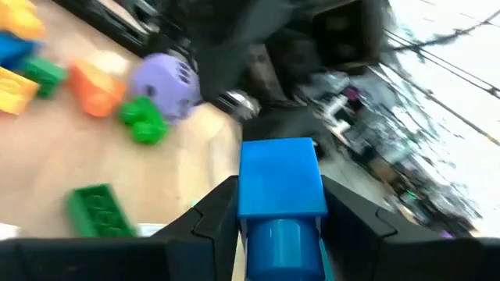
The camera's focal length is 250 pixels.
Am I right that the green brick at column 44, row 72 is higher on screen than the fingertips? yes
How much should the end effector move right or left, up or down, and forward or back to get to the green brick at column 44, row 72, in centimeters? left: 21.9 centimeters, then up: 3.3 centimeters, then forward: 16.2 centimeters
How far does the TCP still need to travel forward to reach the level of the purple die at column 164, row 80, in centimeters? 25.9 centimeters
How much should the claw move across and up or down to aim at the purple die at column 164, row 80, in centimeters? left: 13.1 centimeters, then up: 1.3 centimeters
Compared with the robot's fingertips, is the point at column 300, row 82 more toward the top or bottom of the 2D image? top
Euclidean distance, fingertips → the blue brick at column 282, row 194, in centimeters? 2.2 centimeters
